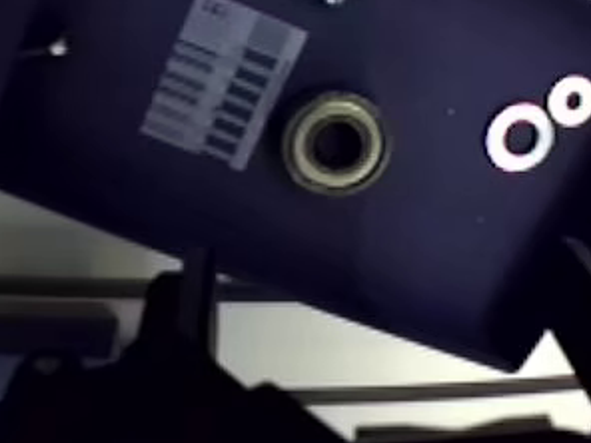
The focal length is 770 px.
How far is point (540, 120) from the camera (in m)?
0.242
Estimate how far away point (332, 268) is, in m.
0.264
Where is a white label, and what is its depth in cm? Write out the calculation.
Location: (216, 80)
Edge pixels: (192, 153), (254, 8)
Span in the image = sqrt((254 - 192)**2 + (153 - 8)**2) = 158 px
True span ~ 5.0 cm
Distance from the camera = focal length * true span / span in the image = 770 * 5.0 / 158 = 24.4 cm
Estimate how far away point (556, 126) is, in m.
0.246
